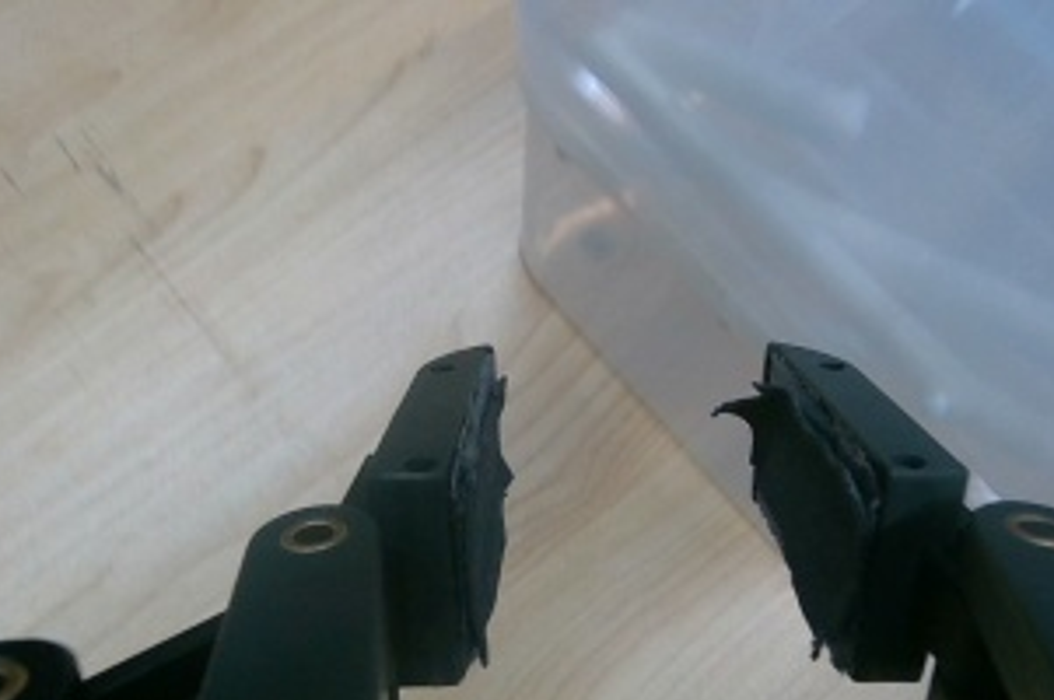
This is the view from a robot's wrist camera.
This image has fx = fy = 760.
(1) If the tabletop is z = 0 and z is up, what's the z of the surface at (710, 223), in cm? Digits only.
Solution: 10.6
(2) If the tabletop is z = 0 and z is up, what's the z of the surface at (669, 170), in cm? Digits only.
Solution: 10.6
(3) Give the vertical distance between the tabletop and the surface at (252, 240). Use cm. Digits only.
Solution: 0.0
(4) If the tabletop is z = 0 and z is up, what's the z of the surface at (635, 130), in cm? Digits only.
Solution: 10.5
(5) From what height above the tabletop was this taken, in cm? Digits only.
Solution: 24.8
